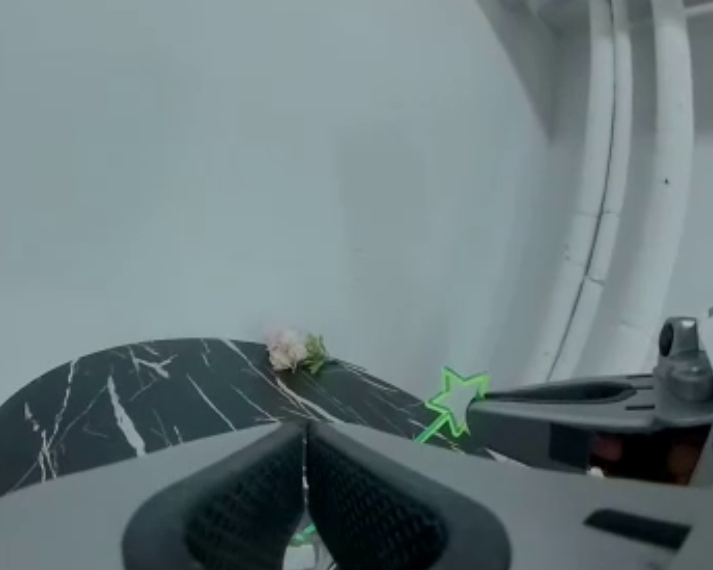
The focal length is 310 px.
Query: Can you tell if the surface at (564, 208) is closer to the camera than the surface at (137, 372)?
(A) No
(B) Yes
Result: (A) No
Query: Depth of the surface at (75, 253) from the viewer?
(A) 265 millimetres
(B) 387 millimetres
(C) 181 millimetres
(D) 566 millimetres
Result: (D) 566 millimetres
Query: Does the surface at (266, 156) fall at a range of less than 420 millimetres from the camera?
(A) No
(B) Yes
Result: (A) No
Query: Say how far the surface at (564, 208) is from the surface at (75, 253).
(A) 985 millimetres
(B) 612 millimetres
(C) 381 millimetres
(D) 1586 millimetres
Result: (D) 1586 millimetres
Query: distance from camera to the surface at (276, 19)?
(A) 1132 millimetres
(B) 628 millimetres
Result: (B) 628 millimetres
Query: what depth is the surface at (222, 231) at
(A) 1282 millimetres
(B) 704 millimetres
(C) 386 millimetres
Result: (B) 704 millimetres
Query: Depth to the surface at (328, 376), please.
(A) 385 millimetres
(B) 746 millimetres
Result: (B) 746 millimetres
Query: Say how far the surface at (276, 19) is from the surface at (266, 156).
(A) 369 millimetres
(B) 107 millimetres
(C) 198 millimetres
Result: (A) 369 millimetres
